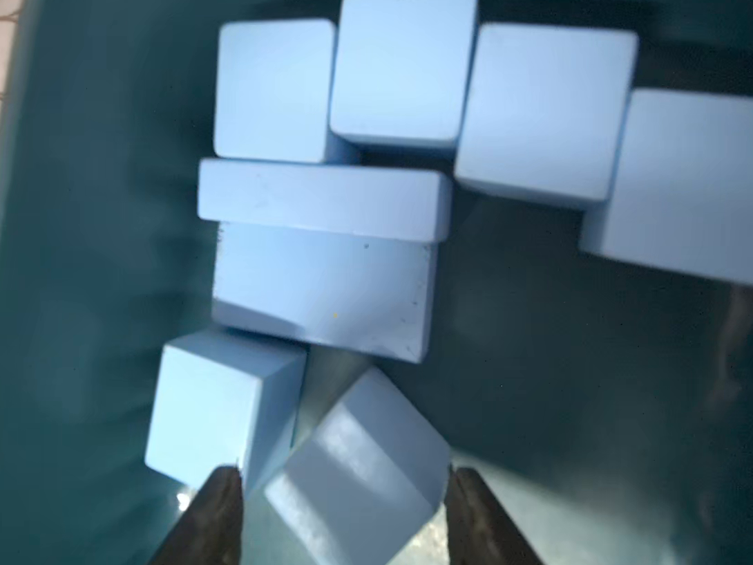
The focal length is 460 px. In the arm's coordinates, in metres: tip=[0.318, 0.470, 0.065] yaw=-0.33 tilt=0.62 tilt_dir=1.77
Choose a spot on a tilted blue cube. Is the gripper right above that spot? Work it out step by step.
Tilted blue cube: pixel (360, 516)
Spot straight below the gripper: (358, 482)
Error right in the picture ≈ 0.001 m
Error up in the picture ≈ -0.006 m
Picture right, in the arm's axes = (cos(yaw), sin(yaw)) = (cos(-0.33), sin(-0.33)) = (0.946, -0.324)
Picture up, in the arm's axes = (-sin(yaw), cos(yaw)) = (0.324, 0.946)
Move = error right · picture right + error up · picture up = 0.001 · (0.946, -0.324) + (-0.006) · (0.324, 0.946) = (-0.001, -0.006) m
New position = tip + move = (0.318, 0.470) + (-0.001, -0.006) = (0.317, 0.464) m
Length of the move = √((-0.001)² + (-0.006)²) = 0.006 m
Lined up (within 0.02 m)? 0.006 < 0.02, so yes
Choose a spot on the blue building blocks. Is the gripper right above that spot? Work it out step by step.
Blue building blocks: pixel (405, 70)
Spot straight below the gripper: (358, 482)
Error right in the picture ≈ 0.012 m
Error up in the picture ≈ 0.083 m
Picture right, in the arm's axes = (cos(yaw), sin(yaw)) = (cos(-0.33), sin(-0.33)) = (0.946, -0.324)
Picture up, in the arm's axes = (-sin(yaw), cos(yaw)) = (0.324, 0.946)
Move = error right · picture right + error up · picture up = 0.012 · (0.946, -0.324) + 0.083 · (0.324, 0.946) = (0.038, 0.075) m
New position = tip + move = (0.318, 0.470) + (0.038, 0.075) = (0.356, 0.545) m
Length of the move = √(0.038² + 0.075²) = 0.084 m
Lined up (within 0.02 m)? 0.084 ≥ 0.02, so no
